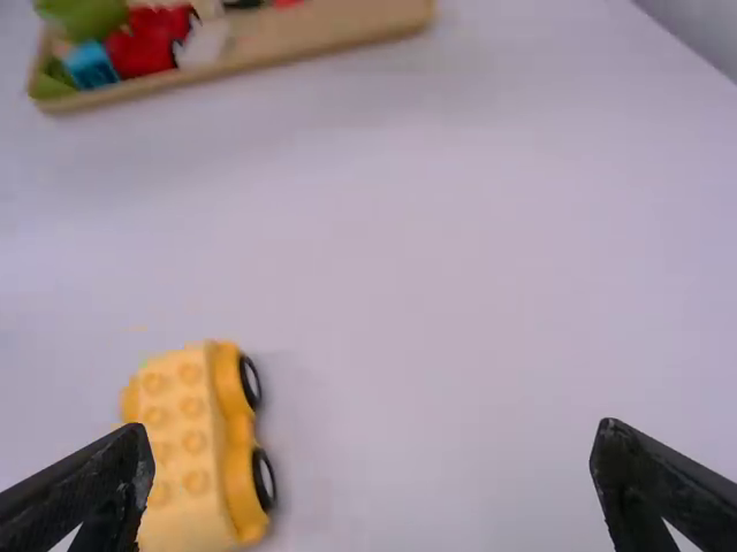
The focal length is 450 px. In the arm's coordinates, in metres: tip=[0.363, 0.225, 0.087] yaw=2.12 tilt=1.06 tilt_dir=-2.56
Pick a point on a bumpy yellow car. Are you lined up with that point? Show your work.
Bumpy yellow car: at (196, 396)
Spot straight below the gripper: (394, 521)
Error right in the image ≈ -0.084 m
Error up in the image ≈ 0.046 m
Image right, in the arm's axes = (cos(yaw), sin(yaw)) = (cos(2.12), sin(2.12)) = (-0.522, 0.853)
Image up, in the arm's axes = (-sin(yaw), cos(yaw)) = (-0.853, -0.522)
Move = error right × image right + error up × image up = -0.084 × (-0.522, 0.853) + 0.046 × (-0.853, -0.522) = (0.005, -0.096) m
New position = tip + move = (0.363, 0.225) + (0.005, -0.096) = (0.368, 0.129) m
Distance to move = √(0.005² + (-0.096)²) = 0.096 m
Lined up (within 0.02 m)? 0.096 ≥ 0.02, so no
